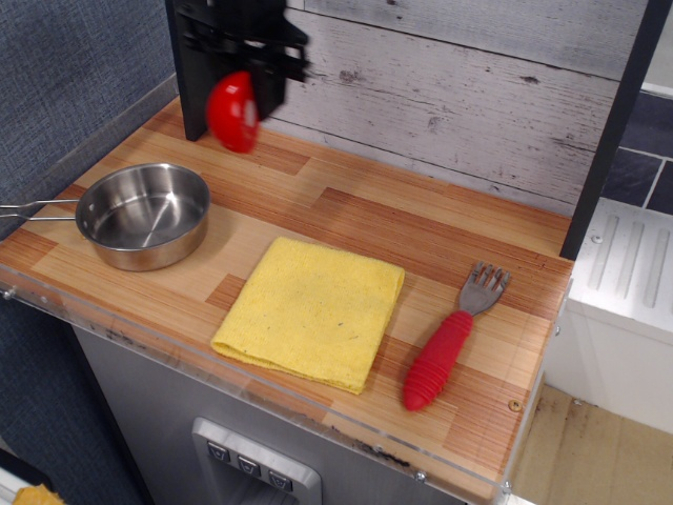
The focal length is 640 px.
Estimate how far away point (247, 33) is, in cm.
40.6
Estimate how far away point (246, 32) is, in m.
0.406
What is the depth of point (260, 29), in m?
0.411
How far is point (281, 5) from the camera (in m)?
0.426
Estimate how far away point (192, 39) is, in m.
0.446
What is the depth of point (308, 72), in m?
0.416
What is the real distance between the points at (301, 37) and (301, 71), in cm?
2.1
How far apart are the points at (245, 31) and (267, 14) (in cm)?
2.3
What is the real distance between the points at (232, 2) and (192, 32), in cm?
6.3
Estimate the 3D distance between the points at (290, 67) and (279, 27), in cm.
2.6
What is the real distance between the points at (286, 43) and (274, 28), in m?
0.019
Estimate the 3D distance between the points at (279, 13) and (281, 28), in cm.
2.1
